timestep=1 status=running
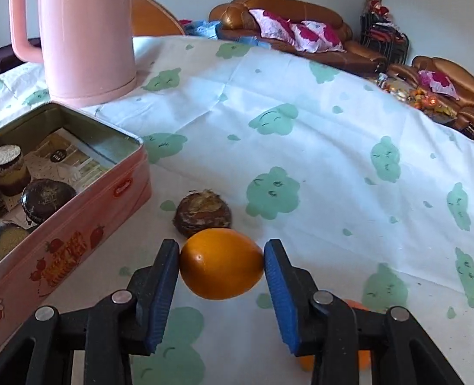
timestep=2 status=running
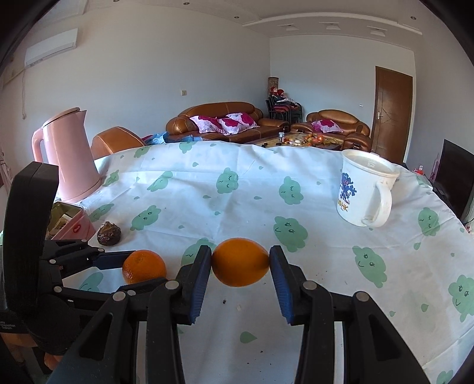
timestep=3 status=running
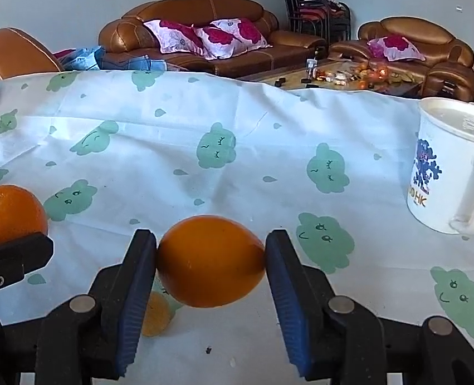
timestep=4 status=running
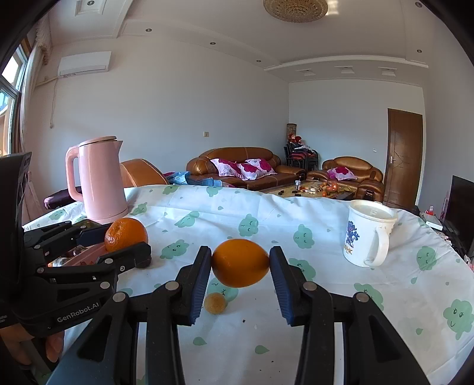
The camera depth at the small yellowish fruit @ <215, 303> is 0.179 meters.
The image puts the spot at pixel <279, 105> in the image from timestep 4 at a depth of 4.002 meters.
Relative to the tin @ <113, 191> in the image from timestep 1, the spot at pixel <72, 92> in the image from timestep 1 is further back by 0.124 meters.
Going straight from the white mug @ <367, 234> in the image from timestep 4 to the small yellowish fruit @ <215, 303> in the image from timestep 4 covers 0.240 meters.
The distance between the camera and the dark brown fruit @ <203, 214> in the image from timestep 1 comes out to 0.171 meters.
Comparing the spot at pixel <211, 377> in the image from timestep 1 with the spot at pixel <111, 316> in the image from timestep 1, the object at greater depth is the spot at pixel <211, 377> in the image from timestep 1.
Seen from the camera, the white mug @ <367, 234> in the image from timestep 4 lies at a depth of 0.230 meters.
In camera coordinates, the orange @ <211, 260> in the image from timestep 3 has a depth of 0.114 meters.
